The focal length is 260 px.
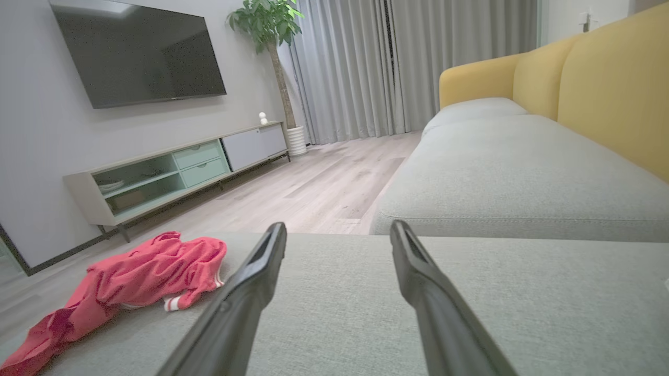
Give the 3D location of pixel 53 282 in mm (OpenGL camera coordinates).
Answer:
(-1540, -404, -1335)

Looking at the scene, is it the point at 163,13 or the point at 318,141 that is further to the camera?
the point at 318,141

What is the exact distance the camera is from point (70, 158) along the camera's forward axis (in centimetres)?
162.5

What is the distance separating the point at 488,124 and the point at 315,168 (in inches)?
65.75

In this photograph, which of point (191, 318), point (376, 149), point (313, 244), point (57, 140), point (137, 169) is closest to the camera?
point (191, 318)

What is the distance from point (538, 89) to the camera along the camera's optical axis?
135.8cm

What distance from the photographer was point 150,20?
6.417 feet

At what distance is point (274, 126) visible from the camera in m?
2.876

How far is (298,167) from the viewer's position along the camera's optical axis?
2725 mm

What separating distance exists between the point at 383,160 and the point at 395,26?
6.153 ft

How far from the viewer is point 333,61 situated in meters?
3.450

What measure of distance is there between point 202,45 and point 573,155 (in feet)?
9.500

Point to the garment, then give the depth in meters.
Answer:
(130, 282), 0.299 meters

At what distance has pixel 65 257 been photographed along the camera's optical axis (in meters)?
1.610

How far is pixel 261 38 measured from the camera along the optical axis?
2.968 meters

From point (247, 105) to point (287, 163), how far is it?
2.626 ft

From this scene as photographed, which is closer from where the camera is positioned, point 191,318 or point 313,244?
point 191,318

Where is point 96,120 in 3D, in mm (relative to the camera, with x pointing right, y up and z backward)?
(-1666, 616, -1741)
